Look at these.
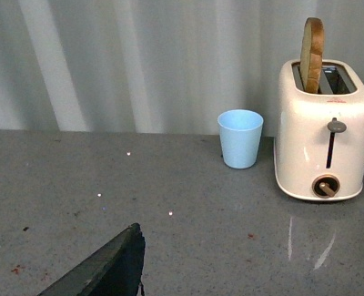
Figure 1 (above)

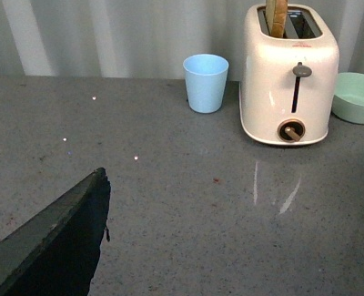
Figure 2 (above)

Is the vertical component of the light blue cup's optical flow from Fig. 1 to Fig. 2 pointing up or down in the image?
Up.
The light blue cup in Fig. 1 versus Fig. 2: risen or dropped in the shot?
Dropped.
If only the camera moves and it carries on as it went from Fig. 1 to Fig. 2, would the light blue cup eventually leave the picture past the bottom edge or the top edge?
The top edge.
